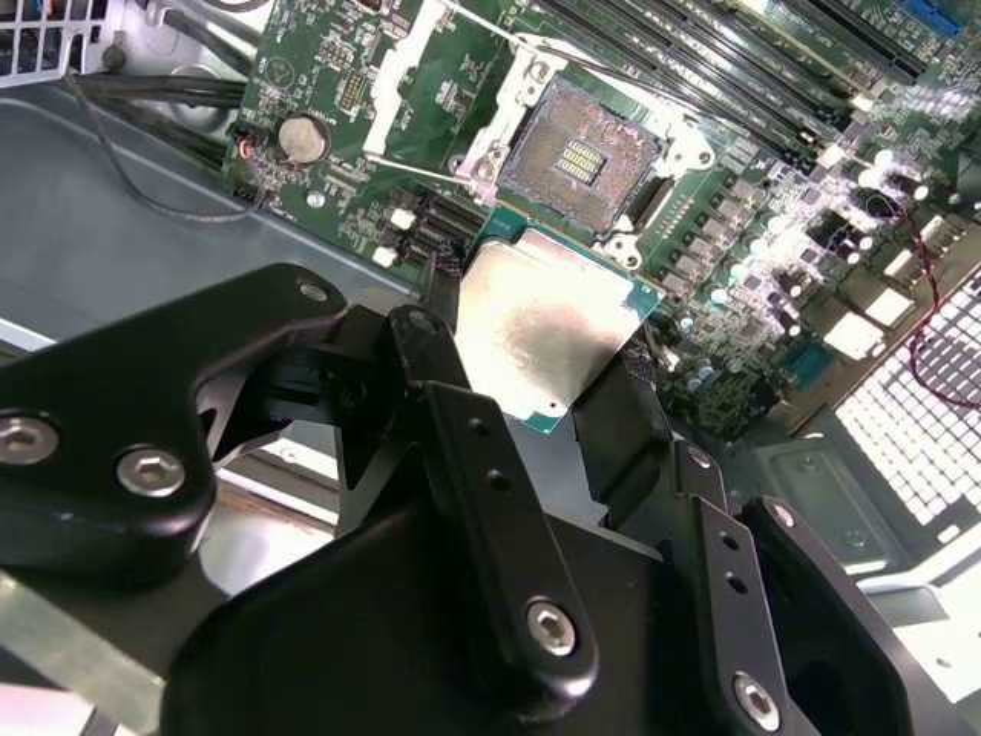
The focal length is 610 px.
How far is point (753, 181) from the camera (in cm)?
27.3
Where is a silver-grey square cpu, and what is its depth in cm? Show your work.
Position in the image: (543, 330)
Edge pixels: (461, 280), (605, 366)
Size in pixels = sqrt((605 - 461)**2 + (366 - 280)**2) = 168 px
True size ~ 4.2 cm
Depth = focal length * true size / size in pixels = 610 * 4.2 / 168 = 15.2 cm
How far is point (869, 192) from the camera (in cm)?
27.3
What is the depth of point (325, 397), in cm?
10.6
